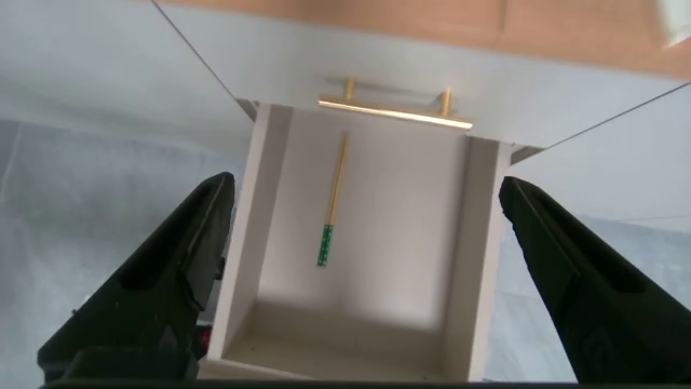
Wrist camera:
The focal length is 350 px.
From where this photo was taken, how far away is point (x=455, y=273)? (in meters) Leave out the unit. 0.57
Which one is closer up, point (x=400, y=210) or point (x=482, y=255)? point (x=482, y=255)
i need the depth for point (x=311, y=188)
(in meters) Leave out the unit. 0.61
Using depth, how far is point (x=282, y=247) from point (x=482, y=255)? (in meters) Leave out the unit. 0.32
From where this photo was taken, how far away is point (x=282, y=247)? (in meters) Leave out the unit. 0.60
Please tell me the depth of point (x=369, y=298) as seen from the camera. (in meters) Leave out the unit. 0.59
